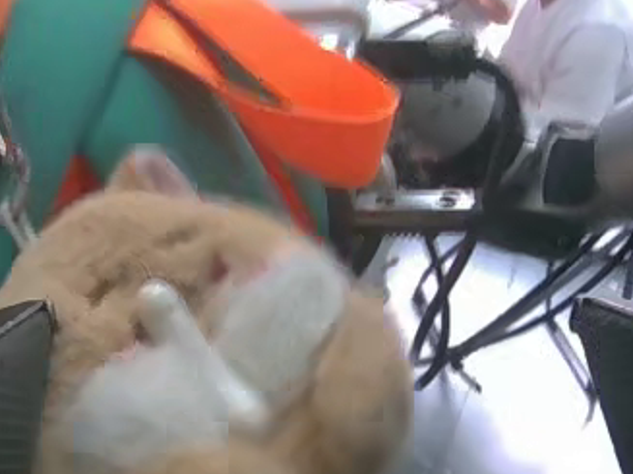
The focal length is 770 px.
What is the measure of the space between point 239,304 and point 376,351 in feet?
0.067

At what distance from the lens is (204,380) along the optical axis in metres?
0.097

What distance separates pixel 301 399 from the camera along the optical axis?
3.98 inches

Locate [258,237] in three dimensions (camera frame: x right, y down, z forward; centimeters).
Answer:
(-0.9, 0.0, 11.3)

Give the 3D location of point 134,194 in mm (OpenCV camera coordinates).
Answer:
(-29, -7, 118)

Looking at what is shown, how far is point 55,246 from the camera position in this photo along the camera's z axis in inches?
4.19

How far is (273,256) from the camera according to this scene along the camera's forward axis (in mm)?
111

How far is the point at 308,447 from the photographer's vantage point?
0.324 feet

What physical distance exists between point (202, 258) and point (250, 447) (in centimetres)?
2.9

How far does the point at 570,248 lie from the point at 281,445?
0.316 meters

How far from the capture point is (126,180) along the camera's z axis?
0.418ft

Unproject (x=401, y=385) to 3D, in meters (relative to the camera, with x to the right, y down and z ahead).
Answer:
(0.012, 0.021, 0.109)

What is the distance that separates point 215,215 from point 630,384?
6.0cm

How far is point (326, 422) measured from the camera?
100 millimetres

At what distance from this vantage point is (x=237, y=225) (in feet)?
0.375

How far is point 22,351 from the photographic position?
8.5cm

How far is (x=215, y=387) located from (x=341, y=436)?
0.018m

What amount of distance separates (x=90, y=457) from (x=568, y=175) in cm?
32.5
